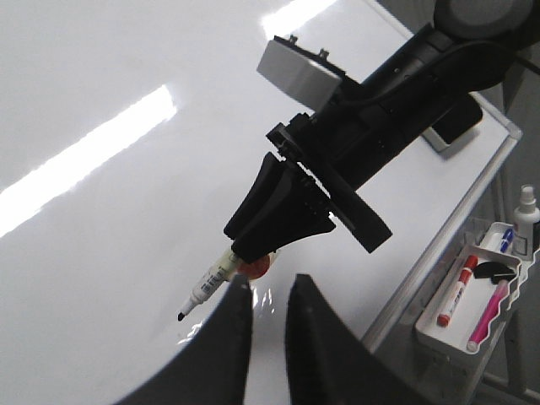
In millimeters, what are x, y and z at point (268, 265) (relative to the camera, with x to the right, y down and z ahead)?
(-1, 59, 308)

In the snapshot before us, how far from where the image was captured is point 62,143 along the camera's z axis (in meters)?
0.393

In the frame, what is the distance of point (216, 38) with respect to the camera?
511mm

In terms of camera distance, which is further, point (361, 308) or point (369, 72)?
point (369, 72)

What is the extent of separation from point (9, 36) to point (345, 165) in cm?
35.8

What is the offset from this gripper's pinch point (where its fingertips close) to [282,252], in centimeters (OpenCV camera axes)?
(1.3, 3.7, 31.7)

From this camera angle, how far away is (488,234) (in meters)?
0.769

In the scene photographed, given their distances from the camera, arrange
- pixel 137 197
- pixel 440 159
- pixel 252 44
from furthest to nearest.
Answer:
1. pixel 440 159
2. pixel 252 44
3. pixel 137 197

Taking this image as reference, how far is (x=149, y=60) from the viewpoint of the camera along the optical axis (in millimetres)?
463

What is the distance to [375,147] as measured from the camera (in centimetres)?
26.7

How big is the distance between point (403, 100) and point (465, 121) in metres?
0.396

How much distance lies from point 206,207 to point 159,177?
0.180ft

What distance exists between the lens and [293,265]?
43.2cm

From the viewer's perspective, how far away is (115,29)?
18.07 inches

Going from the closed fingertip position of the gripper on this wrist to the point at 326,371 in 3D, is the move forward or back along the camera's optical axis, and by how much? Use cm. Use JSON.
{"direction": "back", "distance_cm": 4.6}

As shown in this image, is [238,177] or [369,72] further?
[369,72]

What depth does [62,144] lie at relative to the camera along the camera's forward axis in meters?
0.393

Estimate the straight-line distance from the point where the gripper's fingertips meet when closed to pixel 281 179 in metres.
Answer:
0.167

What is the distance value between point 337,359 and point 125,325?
1.063ft

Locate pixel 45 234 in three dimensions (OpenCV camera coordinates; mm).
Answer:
(-192, 41, 359)

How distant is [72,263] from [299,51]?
26.6 centimetres

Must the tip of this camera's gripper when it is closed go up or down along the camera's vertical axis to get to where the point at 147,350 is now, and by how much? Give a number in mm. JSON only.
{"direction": "down", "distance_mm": 106}

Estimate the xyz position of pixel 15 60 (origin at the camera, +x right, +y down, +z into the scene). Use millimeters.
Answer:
(-244, -120, 403)

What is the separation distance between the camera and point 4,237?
1.133ft

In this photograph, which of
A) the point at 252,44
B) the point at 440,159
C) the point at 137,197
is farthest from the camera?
the point at 440,159

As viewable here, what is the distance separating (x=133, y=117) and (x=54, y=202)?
0.116m

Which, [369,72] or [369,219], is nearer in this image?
[369,219]
